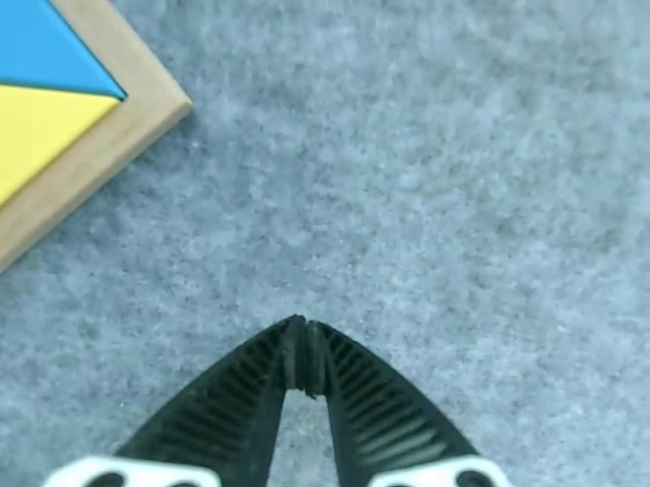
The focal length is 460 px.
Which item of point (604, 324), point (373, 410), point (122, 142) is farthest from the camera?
point (604, 324)

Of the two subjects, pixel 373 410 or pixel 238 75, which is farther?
pixel 238 75

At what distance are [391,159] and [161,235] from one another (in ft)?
0.22

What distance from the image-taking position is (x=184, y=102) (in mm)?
116

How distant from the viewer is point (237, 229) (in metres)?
0.13

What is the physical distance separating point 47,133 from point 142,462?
0.08 meters

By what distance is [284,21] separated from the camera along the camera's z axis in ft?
0.39

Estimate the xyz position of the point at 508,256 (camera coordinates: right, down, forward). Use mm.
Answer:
(49, 4, 133)

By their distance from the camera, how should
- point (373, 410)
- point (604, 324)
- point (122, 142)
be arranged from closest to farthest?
point (373, 410), point (122, 142), point (604, 324)

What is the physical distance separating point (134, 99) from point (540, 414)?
145 millimetres

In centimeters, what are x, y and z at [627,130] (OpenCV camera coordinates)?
(8.1, -3.2, 12.9)

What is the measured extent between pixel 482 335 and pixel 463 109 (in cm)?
6.6

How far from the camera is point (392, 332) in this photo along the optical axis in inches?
5.32

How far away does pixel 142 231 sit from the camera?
127mm

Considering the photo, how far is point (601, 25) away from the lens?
12.4 centimetres

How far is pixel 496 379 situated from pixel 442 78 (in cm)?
8.9

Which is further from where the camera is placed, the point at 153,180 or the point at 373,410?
the point at 153,180

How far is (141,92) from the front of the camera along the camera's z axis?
0.11m

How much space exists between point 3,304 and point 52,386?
2.7cm

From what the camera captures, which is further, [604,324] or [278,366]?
[604,324]

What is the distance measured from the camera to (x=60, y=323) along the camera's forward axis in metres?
0.13

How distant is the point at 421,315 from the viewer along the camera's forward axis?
0.14 meters

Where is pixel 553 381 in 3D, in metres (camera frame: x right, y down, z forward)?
(0.065, 0.042, 0.140)
